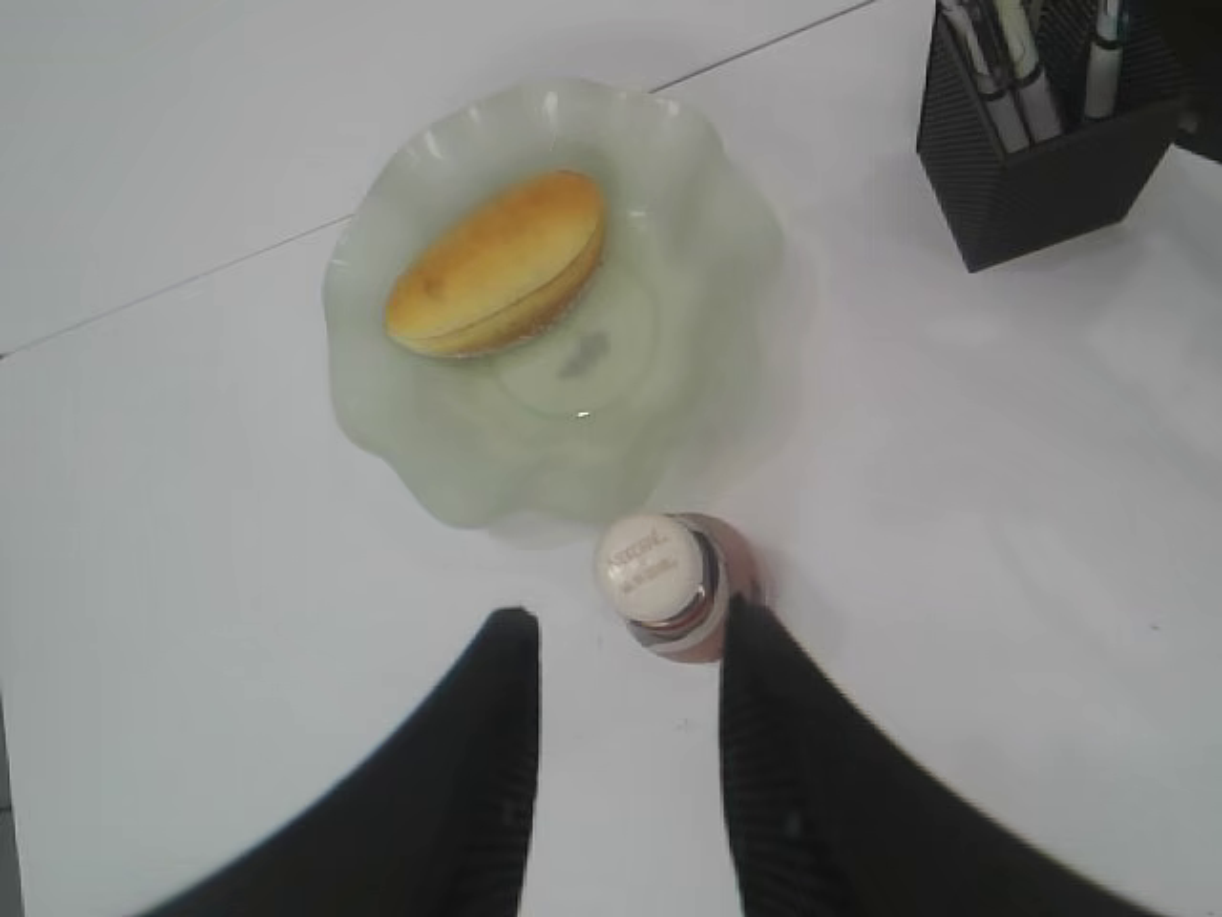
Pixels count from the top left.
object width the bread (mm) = 62
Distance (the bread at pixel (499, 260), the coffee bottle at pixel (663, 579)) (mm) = 205
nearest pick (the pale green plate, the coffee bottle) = coffee bottle
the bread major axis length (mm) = 116
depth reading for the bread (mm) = 428
